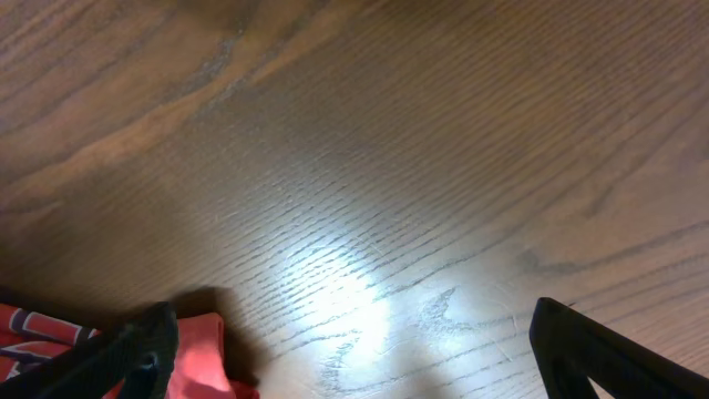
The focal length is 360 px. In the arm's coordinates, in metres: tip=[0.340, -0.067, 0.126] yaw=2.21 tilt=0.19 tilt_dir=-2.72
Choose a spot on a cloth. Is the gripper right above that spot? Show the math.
Cloth: at (38, 336)
Spot straight below the gripper: (343, 200)
Error right in the picture ≈ -0.213 m
Error up in the picture ≈ -0.097 m
Picture right, in the arm's axes = (cos(yaw), sin(yaw)) = (cos(2.21), sin(2.21)) = (-0.597, 0.803)
Picture up, in the arm's axes = (-sin(yaw), cos(yaw)) = (-0.803, -0.597)
Move = error right × picture right + error up × picture up = -0.213 × (-0.597, 0.803) + (-0.097) × (-0.803, -0.597) = (0.205, -0.113) m
Target = tip + move = (0.340, -0.067) + (0.205, -0.113) = (0.545, -0.180) m
Distance to move = √(0.205² + (-0.113)²) = 0.234 m
Lined up (within 0.02 m)? 0.234 ≥ 0.02, so no
